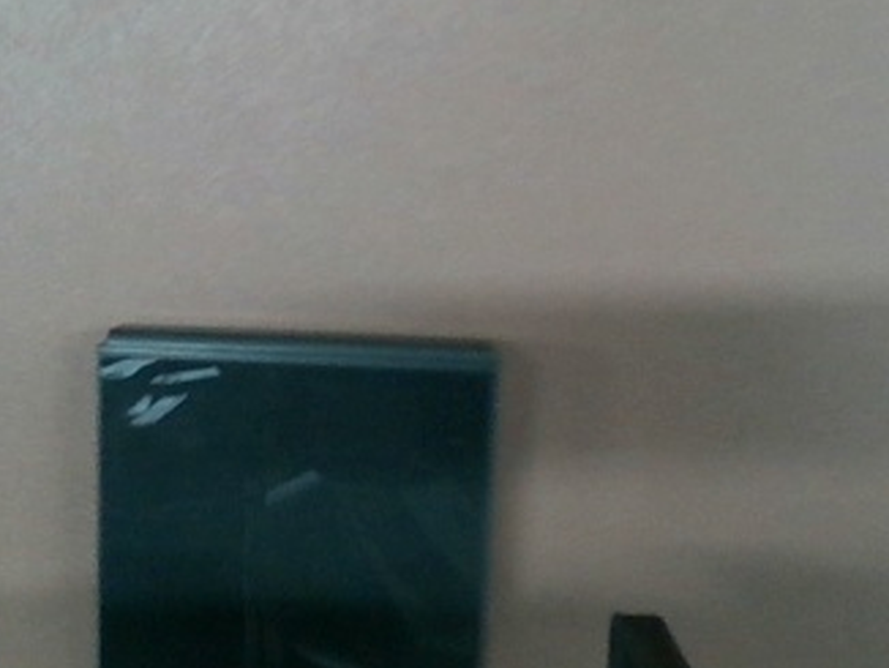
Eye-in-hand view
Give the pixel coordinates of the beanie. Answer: I can't see the beanie here.
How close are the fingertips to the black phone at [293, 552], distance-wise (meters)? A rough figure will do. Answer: 0.03 m
